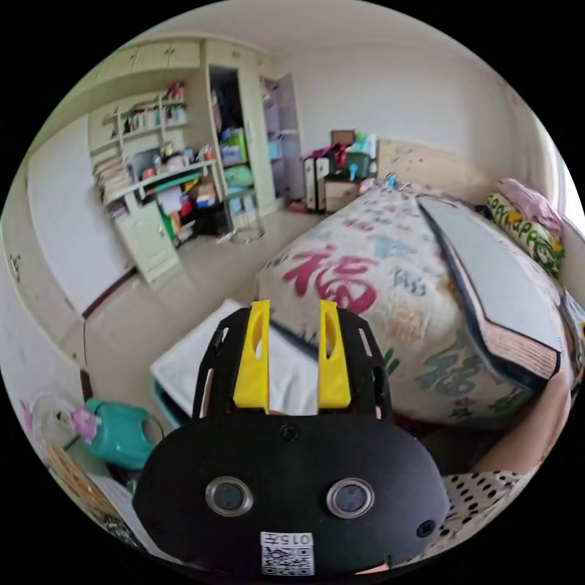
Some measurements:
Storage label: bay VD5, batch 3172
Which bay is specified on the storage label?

The storage label specifies bay VD5.

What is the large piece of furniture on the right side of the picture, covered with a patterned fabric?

It is a bed.

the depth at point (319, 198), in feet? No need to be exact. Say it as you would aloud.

eight feet

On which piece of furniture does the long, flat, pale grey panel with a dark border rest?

On the bed.

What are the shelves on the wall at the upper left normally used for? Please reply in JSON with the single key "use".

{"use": "storing and displaying books and other items"}

